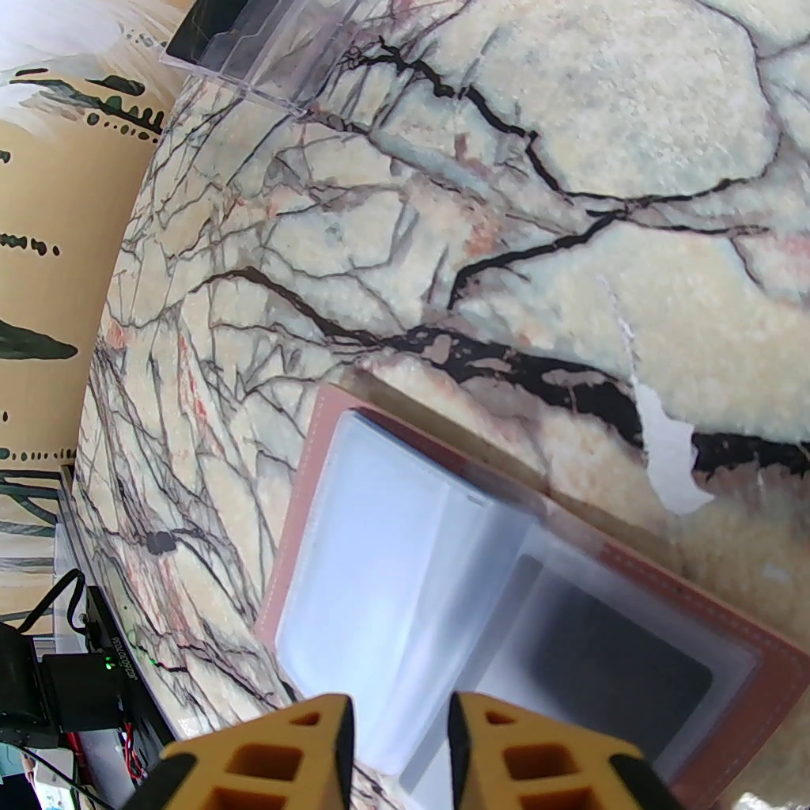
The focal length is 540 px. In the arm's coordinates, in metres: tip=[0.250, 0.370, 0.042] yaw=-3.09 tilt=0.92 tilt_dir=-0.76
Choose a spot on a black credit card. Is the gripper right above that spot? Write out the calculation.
Black credit card: at (605, 663)
Where the gripper would land: (508, 634)
Offset right in the image: about 0.024 m
Offset up in the image: about -0.003 m
Image right, in the arm's axes = (cos(yaw), sin(yaw)) = (cos(-3.09), sin(-3.09)) = (-0.999, -0.052)
Image up, in the arm's axes = (-sin(yaw), cos(yaw)) = (0.052, -0.999)
Move = offset right * image right + offset up * image up = 0.024 * (-0.999, -0.052) + (-0.003) * (0.052, -0.999) = (-0.024, 0.002) m
Target = tip + move = (0.250, 0.370) + (-0.024, 0.002) = (0.226, 0.372) m
Distance to move = sqrt((-0.024)^2 + 0.002^2) = 0.024 m
Lined up (within 0.02 m)? 0.024 >= 0.02, so no
